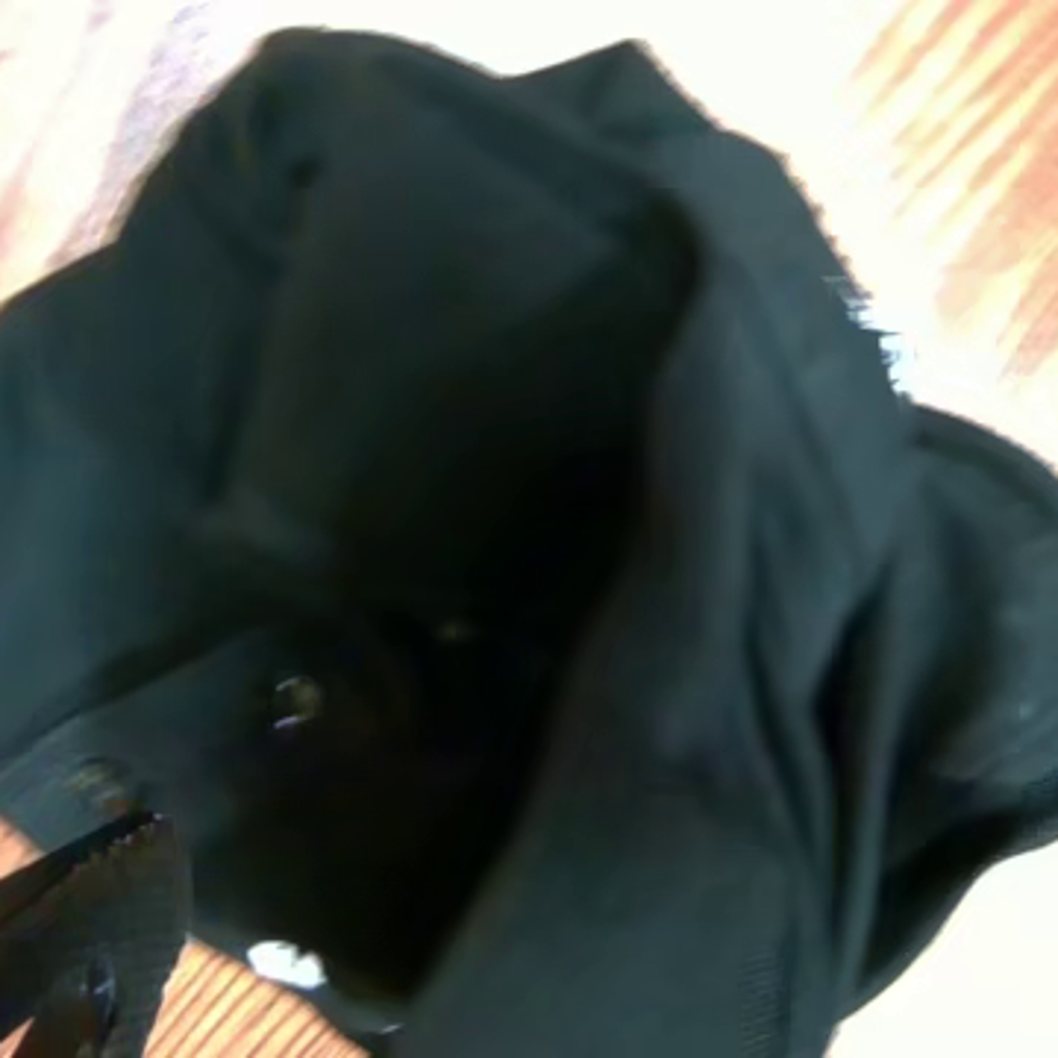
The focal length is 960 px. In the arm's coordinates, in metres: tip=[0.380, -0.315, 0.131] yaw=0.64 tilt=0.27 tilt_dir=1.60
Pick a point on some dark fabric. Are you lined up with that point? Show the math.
Dark fabric: at (445, 439)
Spot straight below the gripper: (592, 693)
Gap right in the image ~ -0.020 m
Gap up in the image ~ 0.035 m
Image right, in the arm's axes = (cos(yaw), sin(yaw)) = (cos(0.64), sin(0.64)) = (0.802, 0.597)
Image up, in the arm's axes = (-sin(yaw), cos(yaw)) = (-0.597, 0.802)
Move = gap right * image right + gap up * image up = -0.020 * (0.802, 0.597) + 0.035 * (-0.597, 0.802) = (-0.037, 0.016) m
Goal = tip + move = (0.380, -0.315) + (-0.037, 0.016) = (0.343, -0.299) m
Length of the move = sqrt((-0.037)**2 + 0.016**2) = 0.040 m
Lined up (within 0.02 m)? 0.040 >= 0.02, so no
